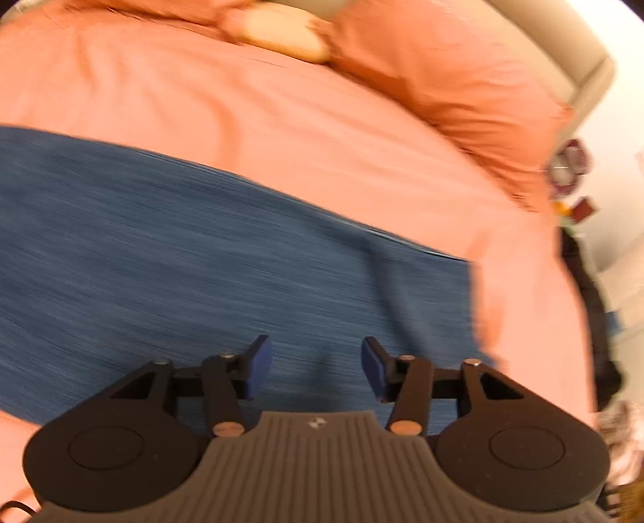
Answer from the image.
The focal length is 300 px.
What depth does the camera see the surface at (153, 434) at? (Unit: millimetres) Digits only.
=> 50
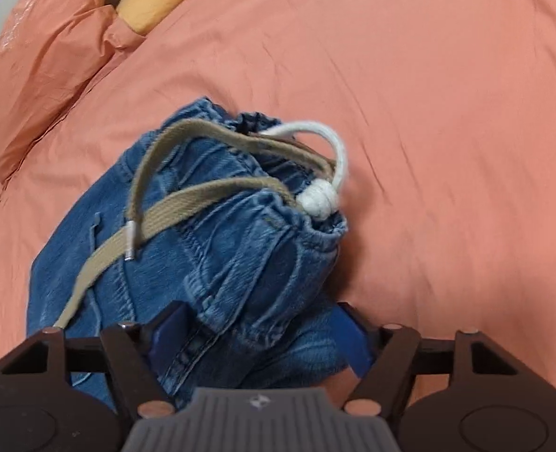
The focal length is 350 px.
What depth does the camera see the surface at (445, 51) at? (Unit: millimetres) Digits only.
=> 213
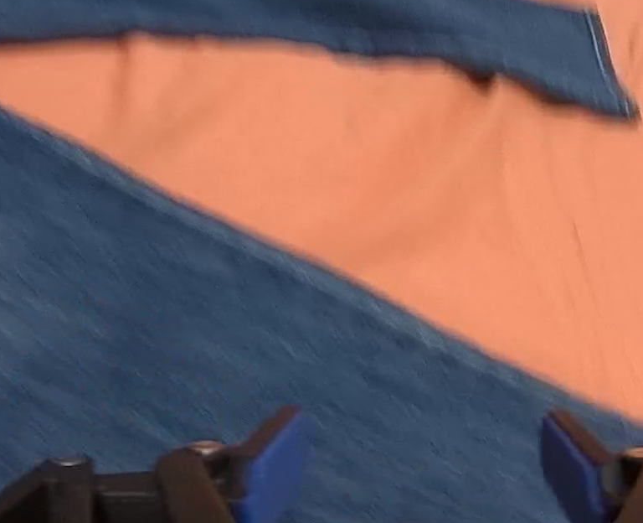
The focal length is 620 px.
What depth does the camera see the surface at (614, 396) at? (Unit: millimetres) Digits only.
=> 319
